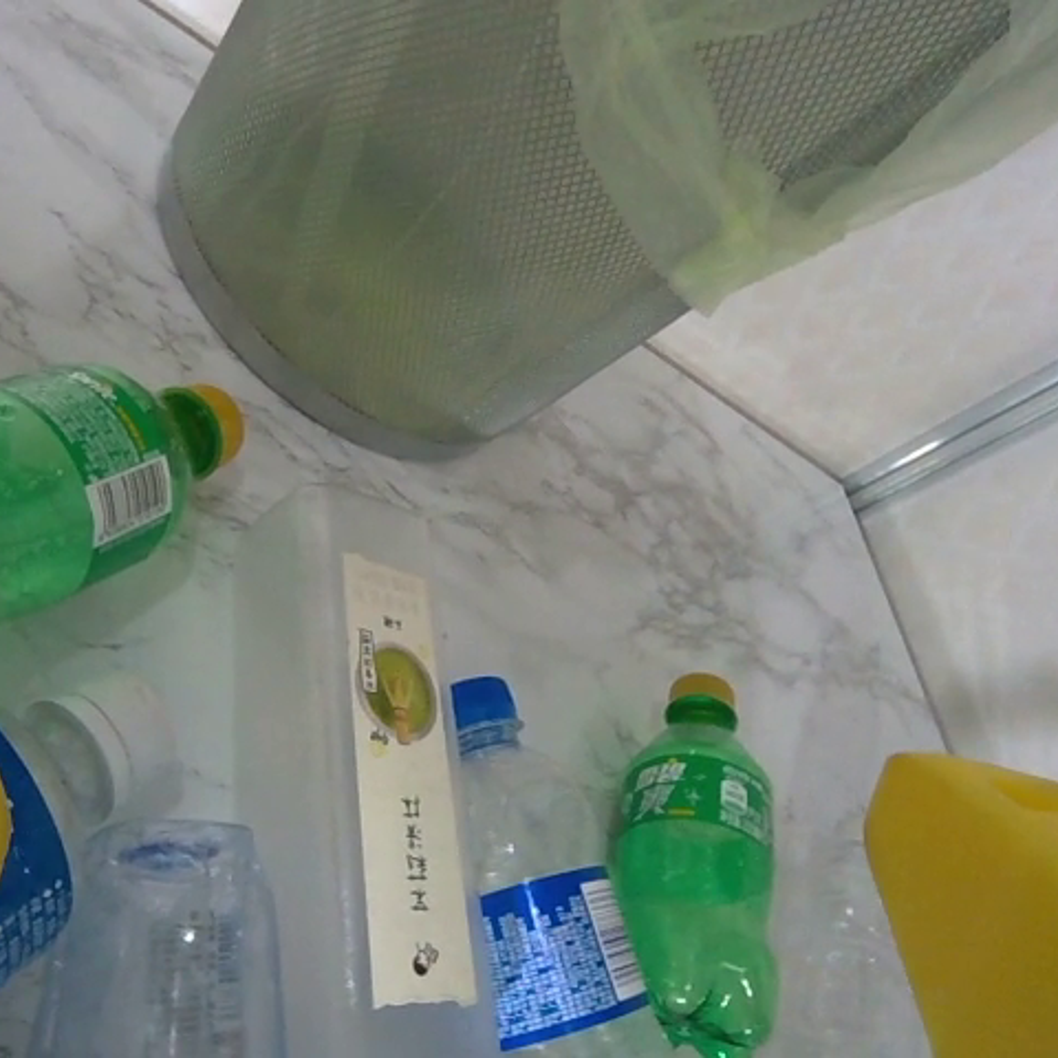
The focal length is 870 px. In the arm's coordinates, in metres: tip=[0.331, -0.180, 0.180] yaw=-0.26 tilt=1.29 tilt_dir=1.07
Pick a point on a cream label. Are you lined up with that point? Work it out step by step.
Cream label: at (391, 818)
Spot straight below the gripper: (31, 974)
Error right in the picture ≈ 0.076 m
Error up in the picture ≈ 0.047 m
Picture right, in the arm's axes = (cos(yaw), sin(yaw)) = (cos(-0.26), sin(-0.26)) = (0.966, -0.257)
Picture up, in the arm's axes = (-sin(yaw), cos(yaw)) = (0.257, 0.966)
Move = error right × picture right + error up × picture up = 0.076 × (0.966, -0.257) + 0.047 × (0.257, 0.966) = (0.085, 0.026) m
New position = tip + move = (0.331, -0.180) + (0.085, 0.026) = (0.416, -0.154) m
Length of the move = √(0.085² + 0.026²) = 0.089 m
Lined up (within 0.02 m)? 0.089 ≥ 0.02, so no
